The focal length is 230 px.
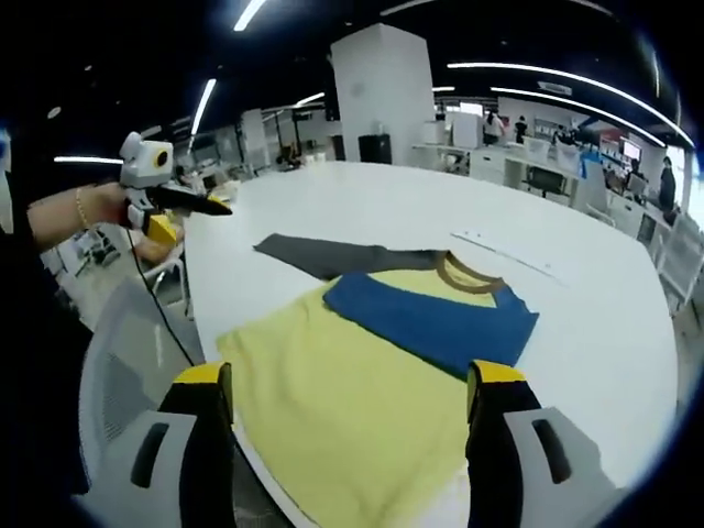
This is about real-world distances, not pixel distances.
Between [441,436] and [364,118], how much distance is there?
341.6cm

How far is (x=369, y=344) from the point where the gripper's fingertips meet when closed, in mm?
181

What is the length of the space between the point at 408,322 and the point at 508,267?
0.846 ft

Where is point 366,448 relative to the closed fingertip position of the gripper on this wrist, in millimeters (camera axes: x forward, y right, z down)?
(55, 7, 134)

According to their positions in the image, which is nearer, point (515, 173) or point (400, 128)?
point (515, 173)

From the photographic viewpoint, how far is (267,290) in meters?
0.432

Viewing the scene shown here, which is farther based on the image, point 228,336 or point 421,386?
point 228,336

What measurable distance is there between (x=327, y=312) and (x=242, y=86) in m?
5.853

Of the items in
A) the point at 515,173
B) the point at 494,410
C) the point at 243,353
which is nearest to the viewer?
the point at 494,410

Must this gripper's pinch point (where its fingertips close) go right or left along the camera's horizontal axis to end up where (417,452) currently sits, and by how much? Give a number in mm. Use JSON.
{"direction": "right", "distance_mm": 57}

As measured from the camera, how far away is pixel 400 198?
0.772 meters

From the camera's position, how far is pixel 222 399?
0.239 feet

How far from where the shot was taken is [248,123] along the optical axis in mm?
4507

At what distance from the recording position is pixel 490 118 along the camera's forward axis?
128.19 inches

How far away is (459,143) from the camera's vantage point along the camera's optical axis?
80.75 inches

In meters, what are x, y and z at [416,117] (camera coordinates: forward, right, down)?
(2.674, 0.937, -2.032)

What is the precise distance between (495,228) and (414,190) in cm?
38.8

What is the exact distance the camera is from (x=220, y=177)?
4549mm

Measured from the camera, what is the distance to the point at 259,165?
506.3 cm

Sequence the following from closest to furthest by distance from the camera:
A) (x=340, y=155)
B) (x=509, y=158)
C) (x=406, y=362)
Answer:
(x=406, y=362)
(x=509, y=158)
(x=340, y=155)

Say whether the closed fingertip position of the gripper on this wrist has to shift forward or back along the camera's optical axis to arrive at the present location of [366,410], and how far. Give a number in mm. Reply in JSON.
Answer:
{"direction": "forward", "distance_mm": 93}

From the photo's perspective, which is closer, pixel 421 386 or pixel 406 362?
pixel 421 386

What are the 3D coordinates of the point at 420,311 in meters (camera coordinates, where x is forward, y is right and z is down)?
(0.331, 0.107, 0.072)

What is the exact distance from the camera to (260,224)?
739 millimetres

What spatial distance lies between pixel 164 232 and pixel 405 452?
1.101ft

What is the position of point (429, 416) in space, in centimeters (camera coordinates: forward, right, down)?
(20.2, 8.7, 16.5)

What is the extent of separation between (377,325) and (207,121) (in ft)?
20.026
